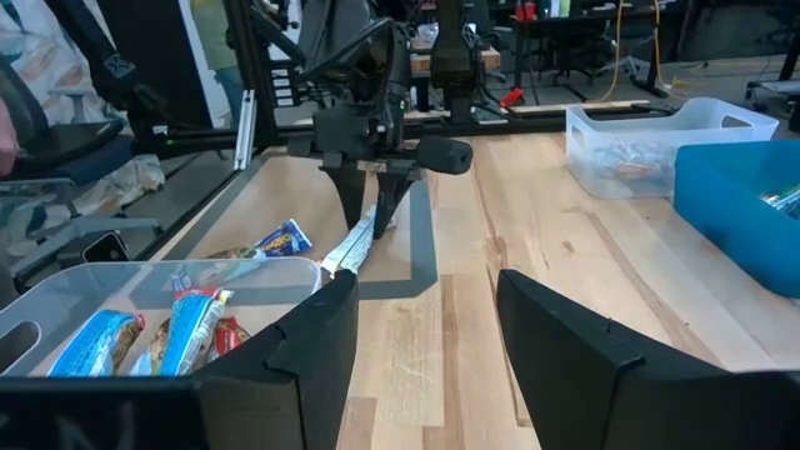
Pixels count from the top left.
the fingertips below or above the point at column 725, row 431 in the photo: above
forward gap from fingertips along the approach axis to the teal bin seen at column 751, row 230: 8 inches
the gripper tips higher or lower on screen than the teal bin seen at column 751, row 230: lower
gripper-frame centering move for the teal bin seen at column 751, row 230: right 11 inches / down 3 inches
